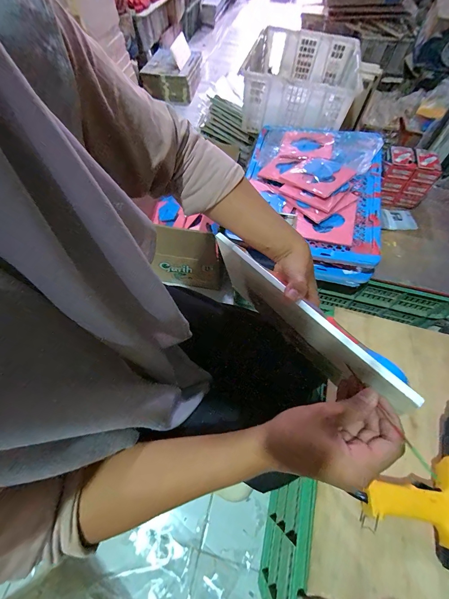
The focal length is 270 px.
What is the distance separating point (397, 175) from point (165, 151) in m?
0.700

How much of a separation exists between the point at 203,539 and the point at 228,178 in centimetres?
80.1

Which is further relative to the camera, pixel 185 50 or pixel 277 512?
pixel 185 50

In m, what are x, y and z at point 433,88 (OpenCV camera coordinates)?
(1.056, -1.067, 1.340)

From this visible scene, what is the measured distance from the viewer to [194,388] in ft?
1.425

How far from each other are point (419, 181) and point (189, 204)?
0.686 m

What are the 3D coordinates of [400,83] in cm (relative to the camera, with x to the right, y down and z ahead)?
(104.1, -128.0, 157.1)

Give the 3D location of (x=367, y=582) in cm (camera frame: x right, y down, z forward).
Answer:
(20.7, 41.1, 38.6)

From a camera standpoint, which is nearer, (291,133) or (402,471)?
(402,471)

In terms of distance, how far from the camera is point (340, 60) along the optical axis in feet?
3.441

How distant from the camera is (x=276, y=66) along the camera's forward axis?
114.3cm

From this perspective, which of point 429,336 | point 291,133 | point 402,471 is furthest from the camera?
point 291,133

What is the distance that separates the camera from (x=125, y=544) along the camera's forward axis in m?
0.638

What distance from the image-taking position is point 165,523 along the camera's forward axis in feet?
2.165

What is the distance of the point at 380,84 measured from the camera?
1.702 m

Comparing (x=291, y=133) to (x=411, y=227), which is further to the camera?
(x=291, y=133)

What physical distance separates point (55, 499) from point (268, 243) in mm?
359

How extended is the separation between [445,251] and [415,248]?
7.2 centimetres

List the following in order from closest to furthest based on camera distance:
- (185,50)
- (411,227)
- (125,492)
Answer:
(125,492)
(411,227)
(185,50)

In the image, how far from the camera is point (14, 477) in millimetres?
178

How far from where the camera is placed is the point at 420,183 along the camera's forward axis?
71.8cm

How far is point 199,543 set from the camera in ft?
2.099

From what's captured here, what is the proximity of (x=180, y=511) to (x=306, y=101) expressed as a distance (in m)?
1.196
